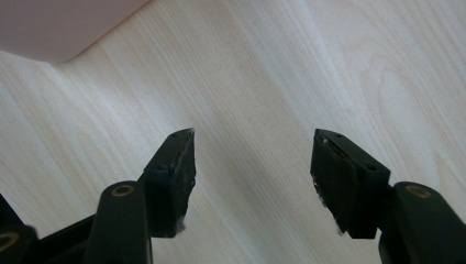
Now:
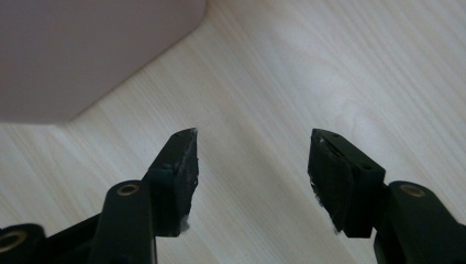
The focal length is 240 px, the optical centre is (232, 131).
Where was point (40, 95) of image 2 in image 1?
[27, 4]
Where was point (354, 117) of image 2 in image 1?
[382, 72]
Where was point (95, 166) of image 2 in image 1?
[93, 111]
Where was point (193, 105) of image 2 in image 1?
[206, 48]
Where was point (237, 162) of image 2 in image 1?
[251, 114]
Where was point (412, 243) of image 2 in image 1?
on the gripper
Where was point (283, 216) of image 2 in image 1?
[296, 175]
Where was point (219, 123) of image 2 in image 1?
[233, 70]
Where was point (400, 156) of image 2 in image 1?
[427, 119]
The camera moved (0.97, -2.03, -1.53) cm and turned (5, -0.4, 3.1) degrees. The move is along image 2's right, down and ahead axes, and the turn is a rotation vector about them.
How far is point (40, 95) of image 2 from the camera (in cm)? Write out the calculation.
In image 1: (27, 4)
Lens distortion: small
Corrected for the turn = (27, 4) rotated by (-5, 0.4, -3.1) degrees = (32, 41)
Parallax in y = 41 - 95 = -54 px
Pixels from centre = 41 - 131 = -90 px
Depth = (focal length * move down - pixels from centre * move ahead) / parallax = (240 * (-2.03) - (-90) * (-1.53)) / (-54) = (-487.2 - 137.7) / (-54) = -624.9 / (-54) = 11.6 cm
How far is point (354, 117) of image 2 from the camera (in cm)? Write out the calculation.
In image 1: (382, 72)
Lens distortion: small
Corrected for the turn = (382, 72) rotated by (-5, 0.4, -3.1) degrees = (379, 86)
Parallax in y = 86 - 117 = -31 px
Pixels from centre = 86 - 131 = -45 px
Depth = (focal length * move down - pixels from centre * move ahead) / parallax = (240 * (-2.03) - (-45) * (-1.53)) / (-31) = (-487.2 - 68.85) / (-31) = -556.05 / (-31) = 17.9 cm
